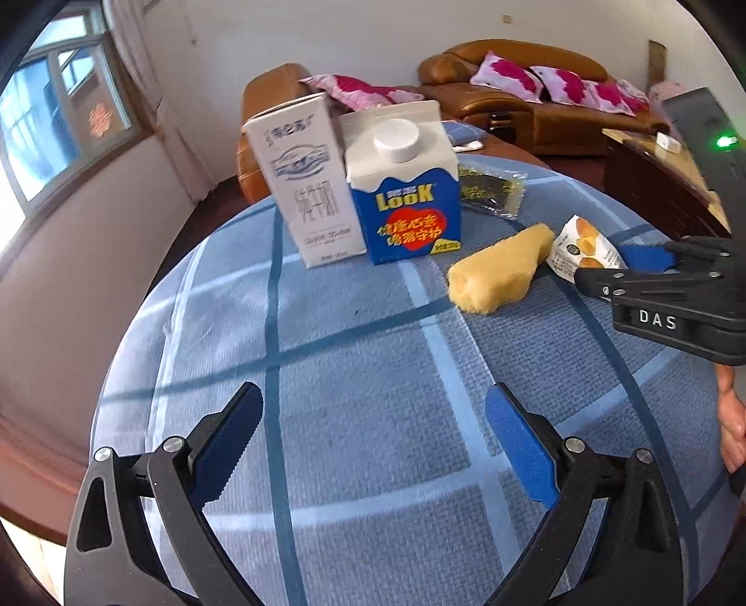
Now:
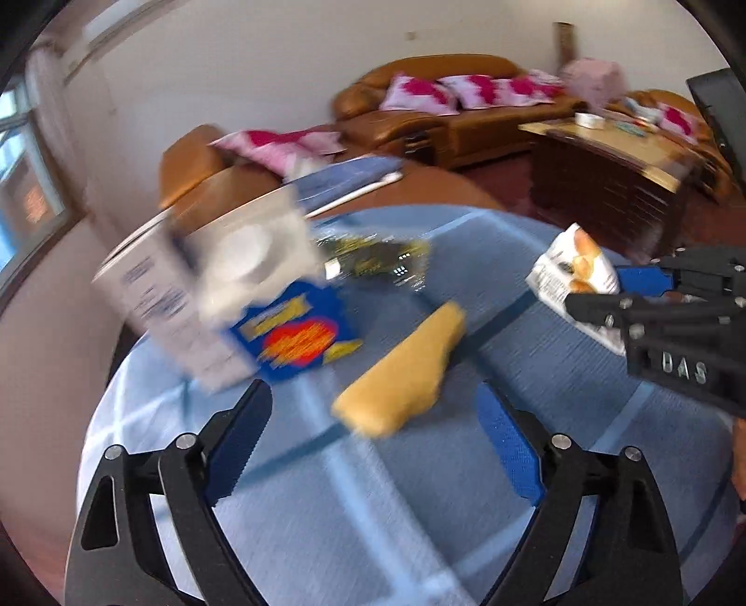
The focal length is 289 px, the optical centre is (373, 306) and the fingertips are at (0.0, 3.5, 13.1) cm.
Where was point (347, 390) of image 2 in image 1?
[460, 261]
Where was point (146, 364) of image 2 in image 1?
[234, 238]
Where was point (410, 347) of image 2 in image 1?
[514, 241]
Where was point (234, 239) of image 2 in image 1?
[390, 124]
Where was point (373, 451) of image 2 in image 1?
[466, 328]
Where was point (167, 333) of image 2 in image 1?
[293, 193]
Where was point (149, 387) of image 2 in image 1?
[233, 261]
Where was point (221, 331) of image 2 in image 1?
[356, 196]
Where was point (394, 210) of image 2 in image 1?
[493, 159]
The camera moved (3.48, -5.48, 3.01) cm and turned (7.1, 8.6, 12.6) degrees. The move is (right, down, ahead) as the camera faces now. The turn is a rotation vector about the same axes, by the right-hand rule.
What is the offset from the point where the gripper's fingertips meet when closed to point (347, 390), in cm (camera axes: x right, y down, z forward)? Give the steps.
Same point in image 1: (460, 261)
Lens distortion: small
Corrected for the turn = (460, 261) rotated by (-7.1, -8.6, -12.6) degrees = (406, 285)
Disparity in y = 285 - 390 = -105 px
Pixels from centre = 285 - 306 = -21 px
Depth = (focal length × move down - pixels from centre × move ahead) / disparity = (289 × (-5.48) - (-21) × 3.01) / (-105) = (-1583.72 - (-63.21)) / (-105) = -1520.51 / (-105) = 14.5 cm
Right of the camera ≈ -1.3 cm
Down from the camera ≈ 4.4 cm
From the fingertips = (right, down, depth) - fingertips = (-1.3, 4.4, 14.5) - (0.0, 3.5, 13.1) = (-1.3, 0.9, 1.4) cm
Between the fingers? maybe
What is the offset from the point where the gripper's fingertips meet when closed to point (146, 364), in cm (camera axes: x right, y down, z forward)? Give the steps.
Same point in image 1: (234, 238)
Lens distortion: too large to triangulate
Depth by eye ≈ 22.9 cm
Right of the camera ≈ -23.9 cm
Down from the camera ≈ 6.1 cm
From the fingertips = (right, down, depth) - fingertips = (-23.9, 6.1, 22.9) - (0.0, 3.5, 13.1) = (-23.9, 2.6, 9.8) cm
Between the fingers? no
